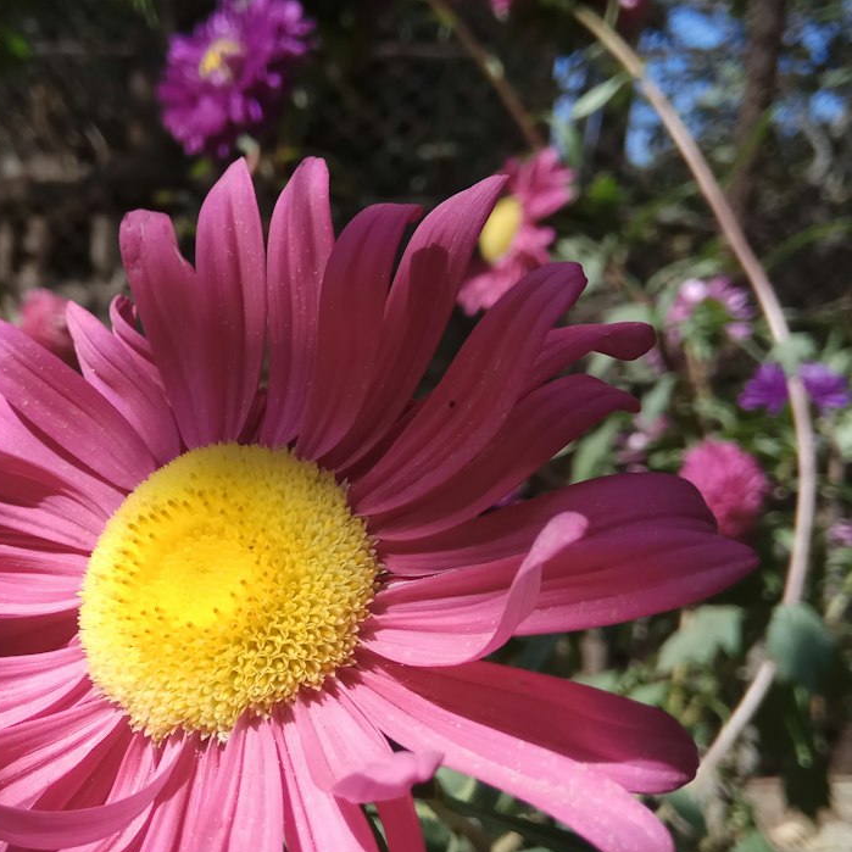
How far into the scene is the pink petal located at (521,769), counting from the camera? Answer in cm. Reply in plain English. The pink petal located at (521,769) sits about 7.5 cm away.
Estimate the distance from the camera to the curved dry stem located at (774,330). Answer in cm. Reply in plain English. 15.7 cm.
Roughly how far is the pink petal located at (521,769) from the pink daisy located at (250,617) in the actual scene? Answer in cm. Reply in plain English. 2.3 cm or so.
